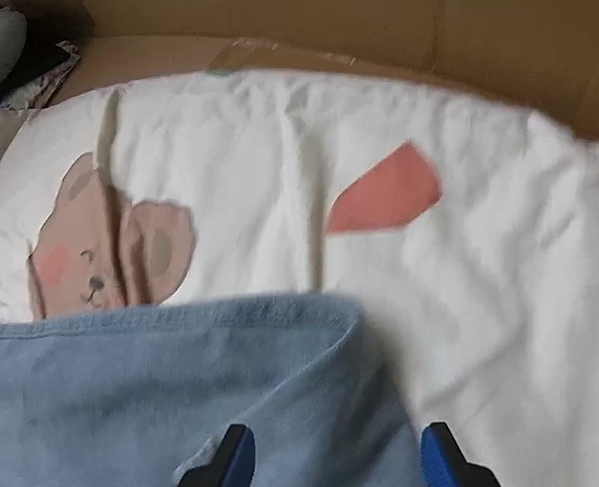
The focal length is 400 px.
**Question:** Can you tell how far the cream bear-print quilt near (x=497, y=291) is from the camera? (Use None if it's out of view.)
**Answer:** 0.205 metres

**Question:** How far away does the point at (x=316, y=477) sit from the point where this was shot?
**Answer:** 0.164 metres

